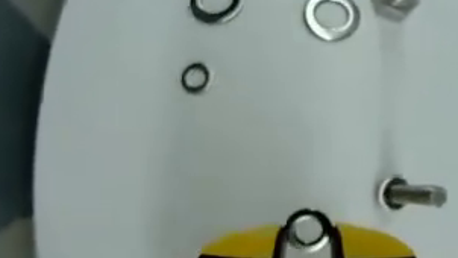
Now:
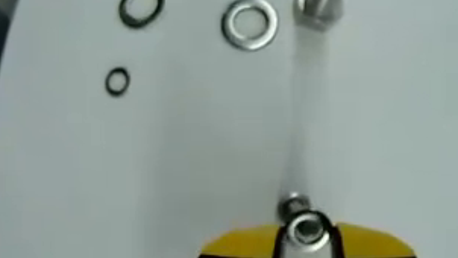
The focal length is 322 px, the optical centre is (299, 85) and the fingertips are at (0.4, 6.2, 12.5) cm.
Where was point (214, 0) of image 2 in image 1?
out of view
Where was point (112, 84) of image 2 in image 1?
[190, 80]
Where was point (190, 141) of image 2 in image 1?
[281, 136]
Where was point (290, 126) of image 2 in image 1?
[380, 114]
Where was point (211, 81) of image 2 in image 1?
[298, 72]
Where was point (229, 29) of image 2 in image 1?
[310, 21]
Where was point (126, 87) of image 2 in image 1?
[205, 83]
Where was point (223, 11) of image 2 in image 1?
[302, 3]
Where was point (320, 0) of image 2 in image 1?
out of view
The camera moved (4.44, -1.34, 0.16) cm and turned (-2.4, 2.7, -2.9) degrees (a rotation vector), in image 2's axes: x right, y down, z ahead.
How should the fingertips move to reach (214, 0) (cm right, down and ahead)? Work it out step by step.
Match in image 1: out of view, so can't triangulate
Depth by eye ≈ 20.1 cm
Right of the camera ≈ -5.6 cm
Down from the camera ≈ -5.6 cm
Offset = (right, down, depth) - fingertips = (-5.6, -5.6, 20.1) - (0.4, 6.2, 12.5) = (-6.0, -11.8, 7.6) cm
If I closed now, would that point be between the fingertips? no
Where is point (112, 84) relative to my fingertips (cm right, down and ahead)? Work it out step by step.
Match in image 1: (190, 80)
Lens distortion: too large to triangulate
Depth by eye ≈ 18.0 cm
Right of the camera ≈ -11.9 cm
Down from the camera ≈ -0.1 cm
Offset = (right, down, depth) - fingertips = (-11.9, -0.1, 18.0) - (0.4, 6.2, 12.5) = (-12.3, -6.3, 5.5) cm
If I closed now, would that point be between the fingertips? no
